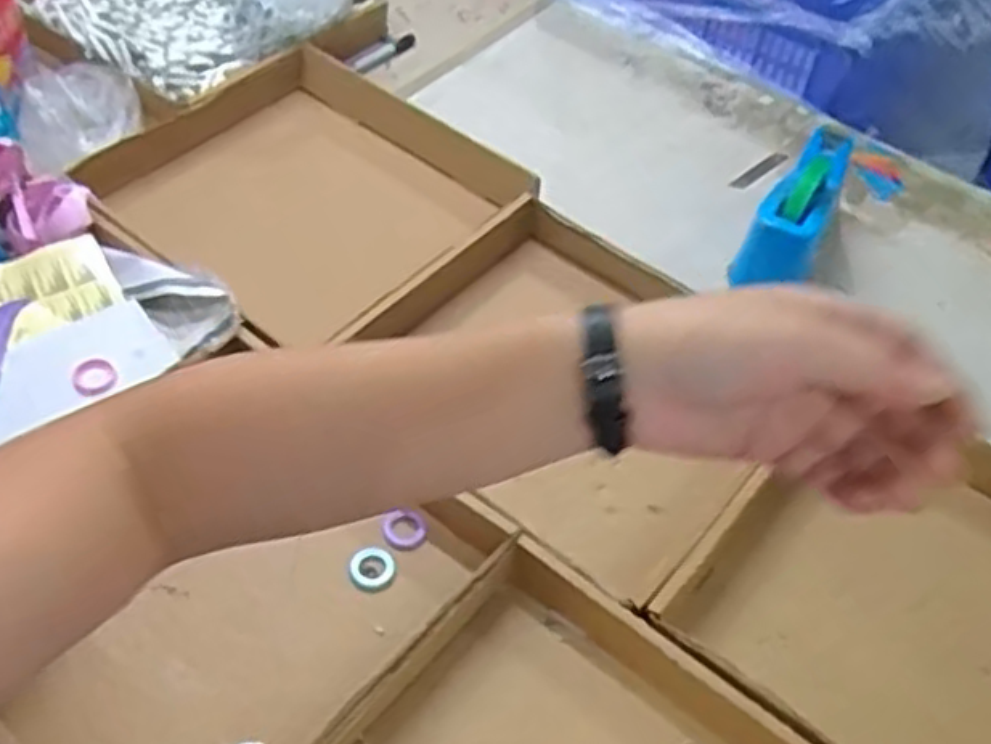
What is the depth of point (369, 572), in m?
0.81
